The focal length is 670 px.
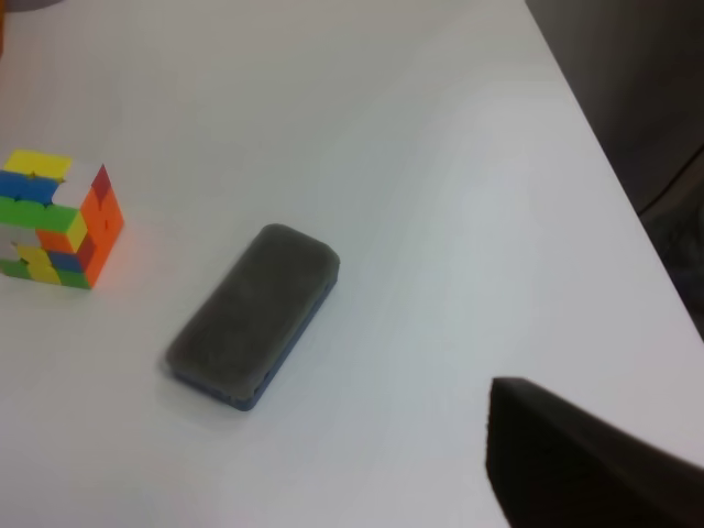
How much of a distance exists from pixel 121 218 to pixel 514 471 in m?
0.33

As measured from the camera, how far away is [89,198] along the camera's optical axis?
0.34m

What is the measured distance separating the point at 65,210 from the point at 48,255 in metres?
0.03

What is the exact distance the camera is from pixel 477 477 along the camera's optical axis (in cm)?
31.7

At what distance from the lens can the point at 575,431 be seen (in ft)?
0.31

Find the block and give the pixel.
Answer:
[254,314]

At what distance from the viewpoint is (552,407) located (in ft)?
0.34

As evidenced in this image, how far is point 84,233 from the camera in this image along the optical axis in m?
0.34

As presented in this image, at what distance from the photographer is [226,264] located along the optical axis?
38.2cm

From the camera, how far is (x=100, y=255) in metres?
0.36

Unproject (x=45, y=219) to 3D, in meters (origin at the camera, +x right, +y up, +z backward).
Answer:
(-0.148, 0.020, -0.327)

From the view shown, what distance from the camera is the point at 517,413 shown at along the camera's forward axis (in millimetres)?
106

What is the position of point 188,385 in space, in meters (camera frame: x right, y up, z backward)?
(-0.080, -0.062, -0.330)

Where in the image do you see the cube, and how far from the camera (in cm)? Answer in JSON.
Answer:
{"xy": [55, 220], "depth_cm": 32.8}

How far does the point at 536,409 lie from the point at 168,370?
263mm
